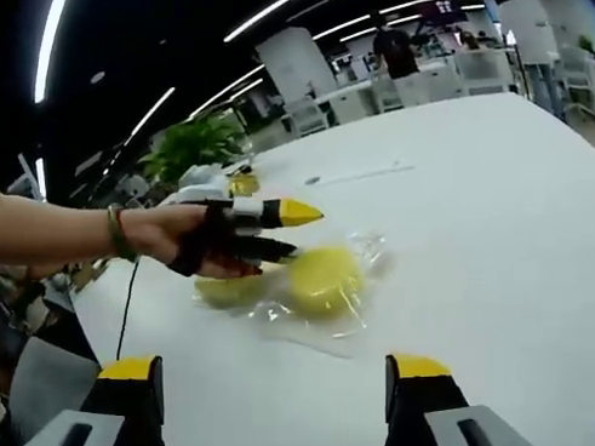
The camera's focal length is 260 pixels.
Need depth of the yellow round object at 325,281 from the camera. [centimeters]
Along the camera's viewing axis, the yellow round object at 325,281 is 25.4 cm out.
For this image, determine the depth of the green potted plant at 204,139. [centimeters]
From the viewpoint of this photo, the green potted plant at 204,139 is 79.5 cm away.
